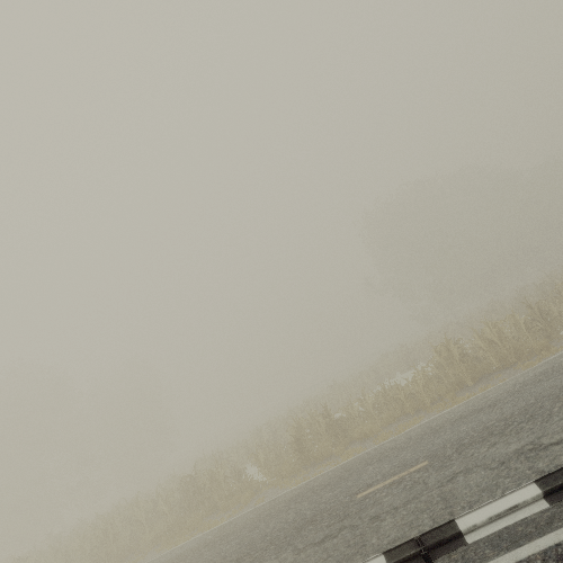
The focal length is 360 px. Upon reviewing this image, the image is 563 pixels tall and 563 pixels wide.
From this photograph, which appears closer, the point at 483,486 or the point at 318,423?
the point at 483,486

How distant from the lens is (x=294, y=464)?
14.1m

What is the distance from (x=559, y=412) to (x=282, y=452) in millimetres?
11620

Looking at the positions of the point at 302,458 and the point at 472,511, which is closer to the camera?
the point at 472,511

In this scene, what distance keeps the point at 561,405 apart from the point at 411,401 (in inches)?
264

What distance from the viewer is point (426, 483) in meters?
6.62

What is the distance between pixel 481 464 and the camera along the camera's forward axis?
20.5 feet

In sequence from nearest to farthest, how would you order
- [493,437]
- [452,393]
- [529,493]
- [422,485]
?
1. [529,493]
2. [422,485]
3. [493,437]
4. [452,393]

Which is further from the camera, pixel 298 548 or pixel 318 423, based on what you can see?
pixel 318 423

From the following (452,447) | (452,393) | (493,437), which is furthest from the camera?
(452,393)

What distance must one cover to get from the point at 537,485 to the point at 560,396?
4.55m

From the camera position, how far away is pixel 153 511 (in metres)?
16.3

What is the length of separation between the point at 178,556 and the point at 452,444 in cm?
860

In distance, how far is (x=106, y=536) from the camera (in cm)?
1444

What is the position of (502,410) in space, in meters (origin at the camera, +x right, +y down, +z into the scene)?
(5.35, 3.13, 8.21)

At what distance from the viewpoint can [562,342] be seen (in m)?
12.2
